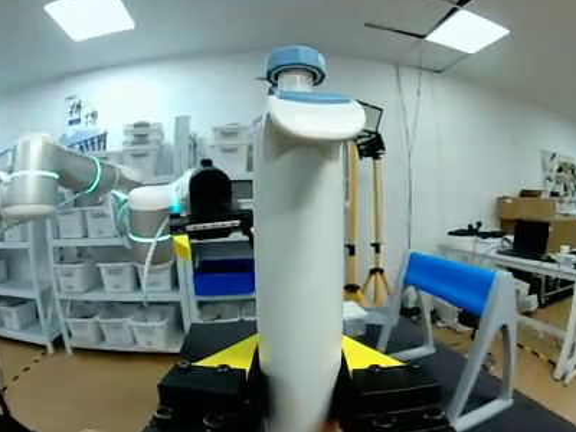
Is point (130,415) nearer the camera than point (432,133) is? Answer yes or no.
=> Yes
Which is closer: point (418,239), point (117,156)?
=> Point (117,156)
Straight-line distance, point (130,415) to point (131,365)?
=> 0.64 meters
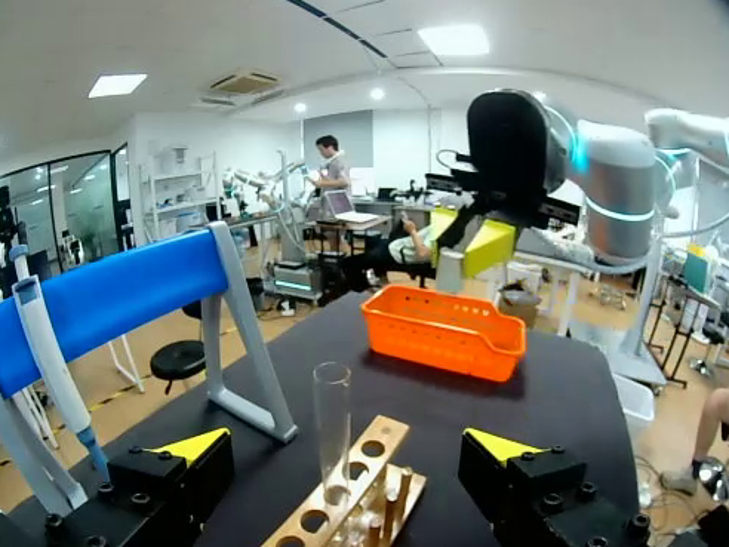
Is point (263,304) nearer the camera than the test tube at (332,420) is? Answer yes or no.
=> No
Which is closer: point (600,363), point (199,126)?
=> Point (600,363)
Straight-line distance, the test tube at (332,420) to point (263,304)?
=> 2.68 meters
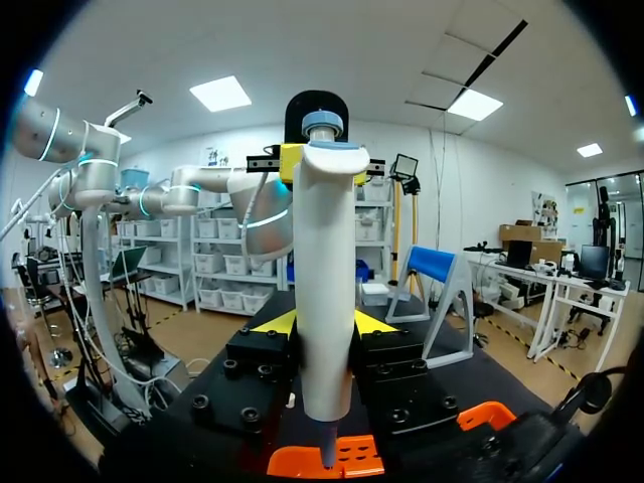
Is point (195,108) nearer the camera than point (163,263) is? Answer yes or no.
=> Yes
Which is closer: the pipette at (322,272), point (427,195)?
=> The pipette at (322,272)
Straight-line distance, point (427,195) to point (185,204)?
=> 2.82 meters
